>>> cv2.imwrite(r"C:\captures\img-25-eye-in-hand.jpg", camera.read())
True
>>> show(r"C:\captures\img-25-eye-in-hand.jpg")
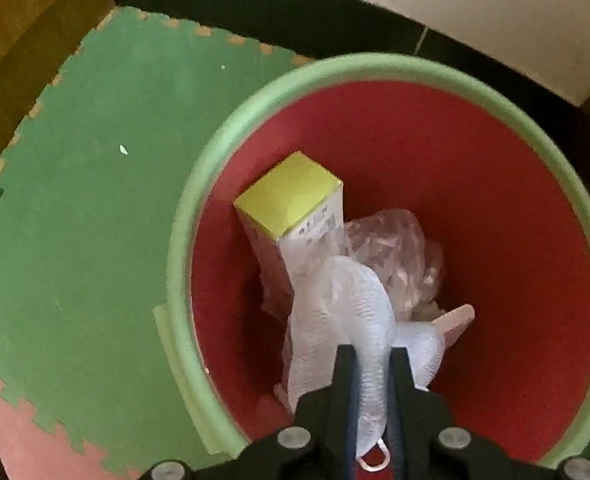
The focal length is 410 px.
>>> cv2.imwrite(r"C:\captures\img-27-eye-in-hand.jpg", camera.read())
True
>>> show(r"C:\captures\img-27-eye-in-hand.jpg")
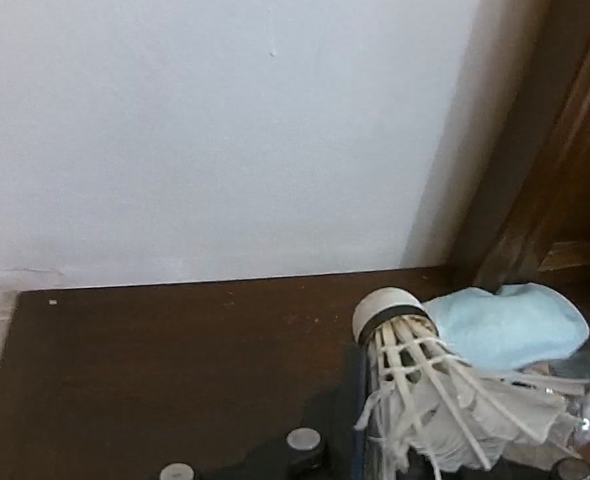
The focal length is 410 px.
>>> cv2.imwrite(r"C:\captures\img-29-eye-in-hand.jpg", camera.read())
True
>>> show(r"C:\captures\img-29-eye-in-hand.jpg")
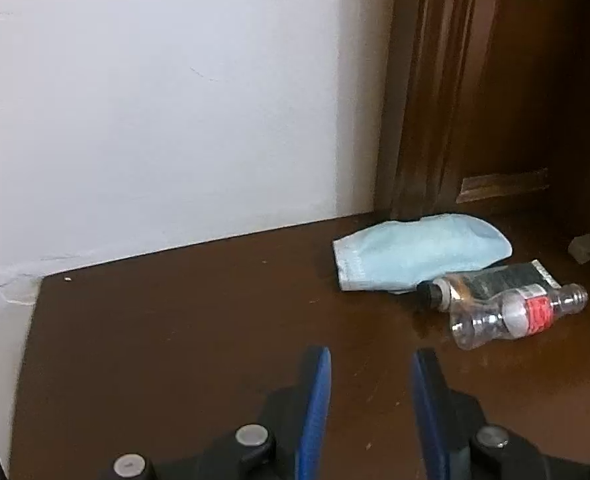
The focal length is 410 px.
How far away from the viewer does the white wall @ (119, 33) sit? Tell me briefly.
That's 206 mm.

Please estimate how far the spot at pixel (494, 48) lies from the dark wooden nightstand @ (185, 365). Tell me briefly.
284 mm

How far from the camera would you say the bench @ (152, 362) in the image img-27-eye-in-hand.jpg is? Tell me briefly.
That's 193 mm.

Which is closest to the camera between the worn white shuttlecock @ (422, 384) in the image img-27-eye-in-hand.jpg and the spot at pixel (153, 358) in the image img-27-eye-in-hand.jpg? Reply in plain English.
Going with the worn white shuttlecock @ (422, 384) in the image img-27-eye-in-hand.jpg.

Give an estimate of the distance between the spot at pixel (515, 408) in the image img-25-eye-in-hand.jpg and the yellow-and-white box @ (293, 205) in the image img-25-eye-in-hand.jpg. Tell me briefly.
roughly 184 mm

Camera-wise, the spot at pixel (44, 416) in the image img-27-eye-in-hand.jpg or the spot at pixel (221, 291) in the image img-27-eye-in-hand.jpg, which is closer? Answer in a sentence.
I'd say the spot at pixel (44, 416) in the image img-27-eye-in-hand.jpg.

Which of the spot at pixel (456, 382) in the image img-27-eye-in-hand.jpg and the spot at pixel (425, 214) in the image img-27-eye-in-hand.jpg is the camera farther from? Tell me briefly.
It's the spot at pixel (425, 214) in the image img-27-eye-in-hand.jpg.

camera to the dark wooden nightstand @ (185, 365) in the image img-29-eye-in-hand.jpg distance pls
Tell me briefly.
About 226 mm.

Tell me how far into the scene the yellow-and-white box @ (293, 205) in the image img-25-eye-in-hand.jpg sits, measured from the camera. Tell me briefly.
Maybe 221 mm.

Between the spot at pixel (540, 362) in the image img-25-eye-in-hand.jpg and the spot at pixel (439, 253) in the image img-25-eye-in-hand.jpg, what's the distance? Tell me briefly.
Estimated: 117 mm.

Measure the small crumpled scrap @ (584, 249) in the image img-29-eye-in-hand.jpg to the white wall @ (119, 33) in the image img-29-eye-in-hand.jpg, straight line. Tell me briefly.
About 366 mm, straight-line.

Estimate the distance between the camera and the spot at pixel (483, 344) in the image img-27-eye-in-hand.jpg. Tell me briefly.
That's 192 mm.

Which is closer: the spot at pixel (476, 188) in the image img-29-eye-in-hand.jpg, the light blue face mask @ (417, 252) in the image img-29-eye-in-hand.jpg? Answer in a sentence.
The light blue face mask @ (417, 252) in the image img-29-eye-in-hand.jpg is closest.

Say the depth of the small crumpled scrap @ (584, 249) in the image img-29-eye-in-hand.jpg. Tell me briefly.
Roughly 263 mm from the viewpoint.

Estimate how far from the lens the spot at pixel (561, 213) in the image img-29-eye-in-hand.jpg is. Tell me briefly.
Somewhere near 306 mm.

